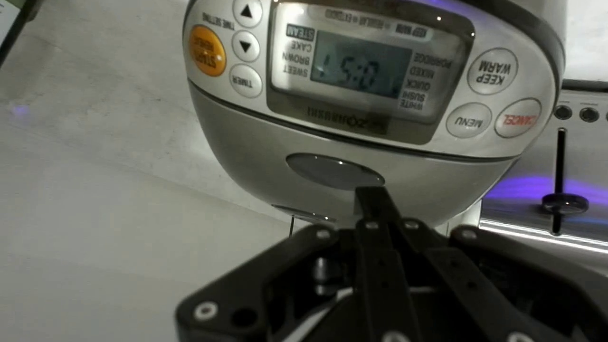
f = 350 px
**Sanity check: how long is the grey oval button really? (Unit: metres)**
The overall length of the grey oval button works out to 0.060 meters.

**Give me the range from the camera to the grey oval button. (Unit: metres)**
The grey oval button appears at a camera distance of 0.206 meters.

